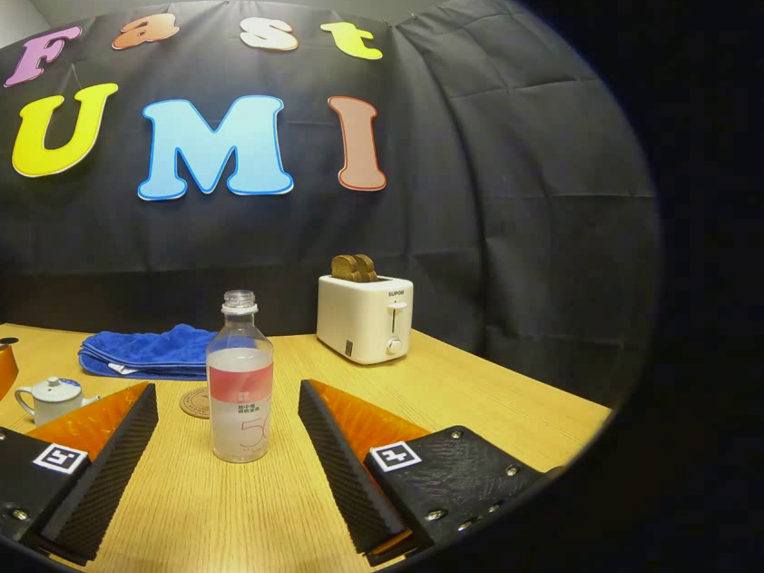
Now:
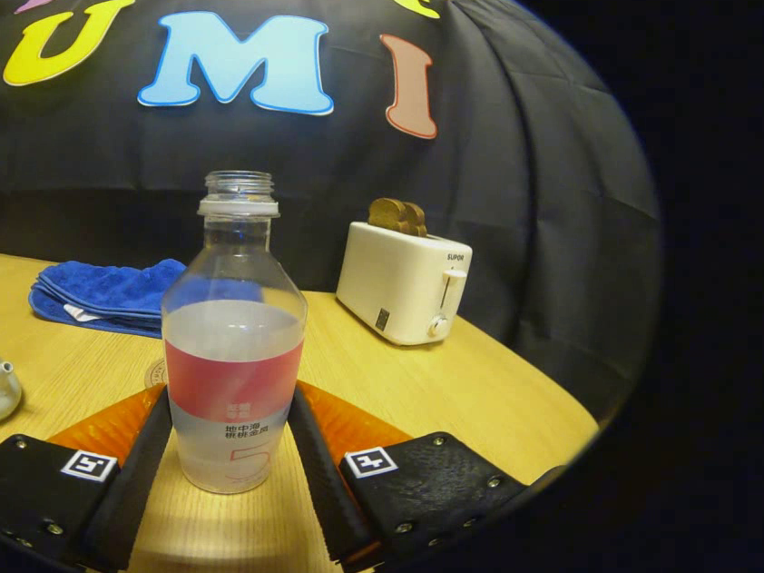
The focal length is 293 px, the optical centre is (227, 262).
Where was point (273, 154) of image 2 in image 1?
[250, 230]
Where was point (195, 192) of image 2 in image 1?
[194, 271]
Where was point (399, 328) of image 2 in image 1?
[361, 352]
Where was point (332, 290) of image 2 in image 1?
[313, 330]
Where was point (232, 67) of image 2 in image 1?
[209, 158]
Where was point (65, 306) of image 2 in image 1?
[109, 364]
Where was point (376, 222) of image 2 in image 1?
[336, 275]
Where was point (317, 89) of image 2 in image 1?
[278, 169]
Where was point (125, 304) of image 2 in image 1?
[155, 359]
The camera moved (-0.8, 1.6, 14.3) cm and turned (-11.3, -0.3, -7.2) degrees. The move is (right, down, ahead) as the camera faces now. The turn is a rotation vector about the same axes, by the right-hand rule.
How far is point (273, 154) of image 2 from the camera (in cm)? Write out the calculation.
Same point in image 1: (250, 230)
Lens distortion: too large to triangulate
Depth: about 47.7 cm
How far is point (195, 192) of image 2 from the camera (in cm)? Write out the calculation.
Same point in image 1: (194, 271)
Lens distortion: too large to triangulate
Depth: about 49.5 cm
